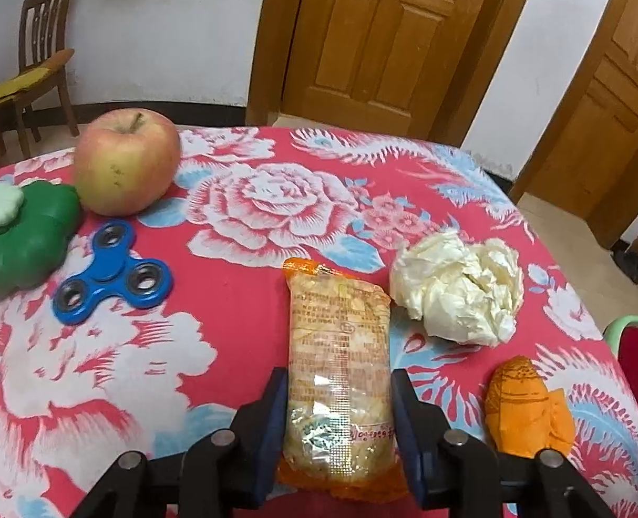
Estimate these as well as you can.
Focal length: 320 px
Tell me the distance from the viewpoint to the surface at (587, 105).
1.142 meters
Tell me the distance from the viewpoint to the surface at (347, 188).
0.241 meters
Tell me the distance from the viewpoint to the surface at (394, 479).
0.091 meters
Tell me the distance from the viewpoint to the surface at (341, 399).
0.103 meters
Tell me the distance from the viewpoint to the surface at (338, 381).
0.107 meters
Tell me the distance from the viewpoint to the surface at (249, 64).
1.197 meters
